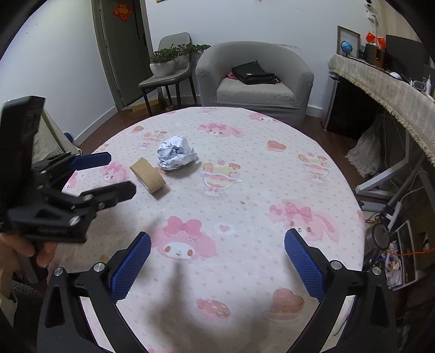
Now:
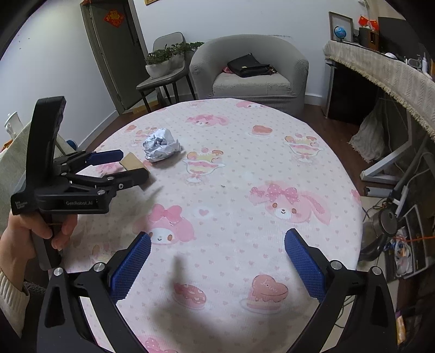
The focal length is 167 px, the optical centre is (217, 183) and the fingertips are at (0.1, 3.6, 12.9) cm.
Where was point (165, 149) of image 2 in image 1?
[182, 159]
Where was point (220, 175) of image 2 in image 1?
[239, 190]
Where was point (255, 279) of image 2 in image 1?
[276, 293]
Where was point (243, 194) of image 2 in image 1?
[263, 211]
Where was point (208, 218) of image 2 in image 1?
[229, 234]
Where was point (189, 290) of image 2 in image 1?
[212, 305]
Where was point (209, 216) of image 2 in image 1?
[230, 232]
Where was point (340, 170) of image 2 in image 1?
[348, 192]
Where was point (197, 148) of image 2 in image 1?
[212, 159]
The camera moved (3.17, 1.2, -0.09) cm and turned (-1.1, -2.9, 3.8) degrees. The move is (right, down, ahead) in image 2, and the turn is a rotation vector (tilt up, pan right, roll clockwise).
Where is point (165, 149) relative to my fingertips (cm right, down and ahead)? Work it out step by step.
Match in image 1: (182, 159)
Lens distortion: too large to triangulate
Depth by eye ≈ 20.2 cm
Right of the camera ≈ -6.6 cm
Down from the camera ≈ -4.3 cm
From the fingertips = (right, down, depth) − fingertips = (-6.6, -4.3, 20.2) − (0.1, 3.6, 12.9) = (-6.7, -7.9, 7.3) cm
Would the fingertips close on that exact spot? no
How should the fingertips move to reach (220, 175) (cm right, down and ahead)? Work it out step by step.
Match in image 1: (239, 190)
Lens distortion: small
Without the rotation = (239, 190) rotated by (1.1, 2.9, -3.8) degrees = (248, 185)
Parallax in x = 248 − 220 = 28 px
Pixels from centre = 248 − 217 = 31 px
Depth = (focal length × move right − pixels from centre × move ahead) / parallax = (167 × 3.17 − 31 × (-0.09)) / 28 = (529.39 − (-2.79)) / 28 = 532.18 / 28 = 19.0 cm
Right of the camera = (x − centre x) × depth / focal length = (220 − 217) × 19.0 / 167 = 0.3 cm
Down from the camera = (y − centre y) × depth / focal length = (175 − 183) × 19.0 / 167 = -0.9 cm
From the fingertips = (right, down, depth) − fingertips = (0.3, -0.9, 19.0) − (0.1, 3.6, 12.9) = (0.2, -4.5, 6.1) cm
Would the fingertips close on that exact spot? no
